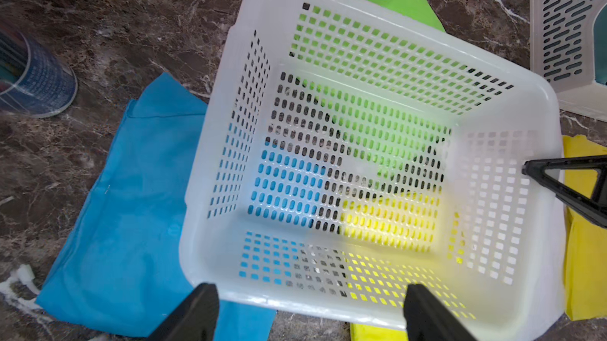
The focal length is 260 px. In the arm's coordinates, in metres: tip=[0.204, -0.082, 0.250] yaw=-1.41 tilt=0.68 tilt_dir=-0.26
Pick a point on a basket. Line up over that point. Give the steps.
Basket: pixel (374, 129)
Going straight down, the gripper lands at: (256, 228)
Error right in the image ≈ 0.154 m
Error up in the image ≈ 0.111 m
Image right, in the arm's axes = (cos(yaw), sin(yaw)) = (cos(-1.41), sin(-1.41)) = (0.160, -0.987)
Image up, in the arm's axes = (-sin(yaw), cos(yaw)) = (0.987, 0.160)
Move = error right × image right + error up × image up = 0.154 × (0.160, -0.987) + 0.111 × (0.987, 0.160) = (0.134, -0.134) m
Goal = tip + move = (0.204, -0.082) + (0.134, -0.134) = (0.338, -0.216) m
Length of the move = √(0.134² + (-0.134)²) = 0.190 m
Already lined up (within 0.02 m)? 0.190 ≥ 0.02, so no
